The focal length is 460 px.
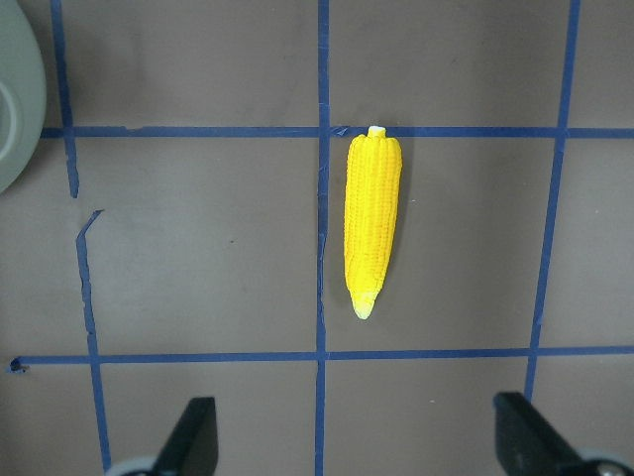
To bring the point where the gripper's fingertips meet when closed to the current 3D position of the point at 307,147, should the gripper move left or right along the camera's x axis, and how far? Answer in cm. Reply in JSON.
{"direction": "left", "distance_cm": 2.6}

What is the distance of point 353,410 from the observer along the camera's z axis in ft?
1.718

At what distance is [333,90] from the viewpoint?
439 mm

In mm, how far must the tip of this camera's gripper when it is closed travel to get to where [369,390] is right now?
379

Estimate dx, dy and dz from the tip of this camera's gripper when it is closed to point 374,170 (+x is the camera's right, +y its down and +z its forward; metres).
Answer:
(0.036, -0.118, 0.251)

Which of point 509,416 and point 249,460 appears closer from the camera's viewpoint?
point 509,416

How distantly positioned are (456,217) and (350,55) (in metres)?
0.194

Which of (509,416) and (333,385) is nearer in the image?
(509,416)

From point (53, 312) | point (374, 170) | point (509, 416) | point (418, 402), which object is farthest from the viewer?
point (418, 402)

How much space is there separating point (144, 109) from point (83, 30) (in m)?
0.085

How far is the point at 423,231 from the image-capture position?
0.477m

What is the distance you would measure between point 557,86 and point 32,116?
1.605 feet

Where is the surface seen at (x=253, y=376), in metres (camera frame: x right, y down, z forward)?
(-0.078, 0.157, 0.508)

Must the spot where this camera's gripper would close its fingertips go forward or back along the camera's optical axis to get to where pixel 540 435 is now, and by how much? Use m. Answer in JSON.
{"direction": "back", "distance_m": 0.042}

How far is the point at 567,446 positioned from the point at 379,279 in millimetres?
334

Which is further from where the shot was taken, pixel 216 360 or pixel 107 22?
pixel 216 360

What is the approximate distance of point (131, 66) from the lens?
16.77 inches

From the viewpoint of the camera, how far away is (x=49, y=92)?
42.7 cm

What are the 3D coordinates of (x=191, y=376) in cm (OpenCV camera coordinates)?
(-14.5, 15.6, 50.5)

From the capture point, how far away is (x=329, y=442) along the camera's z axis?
1.747 ft

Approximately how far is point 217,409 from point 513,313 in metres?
0.347

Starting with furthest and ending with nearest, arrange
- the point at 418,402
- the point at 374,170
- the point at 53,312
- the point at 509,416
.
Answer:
the point at 418,402 → the point at 53,312 → the point at 374,170 → the point at 509,416

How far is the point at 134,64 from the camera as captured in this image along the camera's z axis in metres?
0.426

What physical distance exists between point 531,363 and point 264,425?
313mm

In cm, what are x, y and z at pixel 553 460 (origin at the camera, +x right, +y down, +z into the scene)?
(5.6, 5.5, 11.0)

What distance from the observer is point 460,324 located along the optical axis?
504 mm

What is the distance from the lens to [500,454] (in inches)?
5.61
